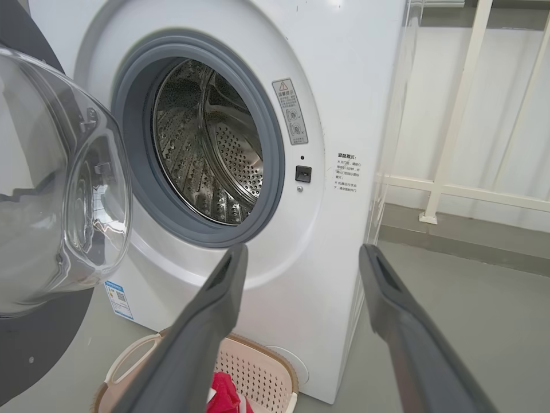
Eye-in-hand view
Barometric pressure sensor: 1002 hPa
Give the depth of the spot at pixel [173, 125] relative to the camera. -> 29.9 in
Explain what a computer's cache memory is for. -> Cache memory keeps frequently used data close to the processor so it can be reached faster.
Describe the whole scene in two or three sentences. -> A white front-loading machine stands on a grey floor with its round, clear door swung open, showing an empty-looking metal drum. Below it is a pale pinkish basket with something red inside, and a white railing runs along the right side. Two dark gripper fingers reach in from the bottom of the view.
Which one is more in the foreground, the spot at pixel [167, 86] or the spot at pixel [445, 273]? -> the spot at pixel [167, 86]
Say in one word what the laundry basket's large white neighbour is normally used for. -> Washing
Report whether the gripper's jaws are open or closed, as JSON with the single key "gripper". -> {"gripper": "open"}
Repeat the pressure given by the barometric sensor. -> The barometric sensor reads 1002 hPa.
What's the range from the camera to the low grey kerb at [501, 252]? -> 39.7 in
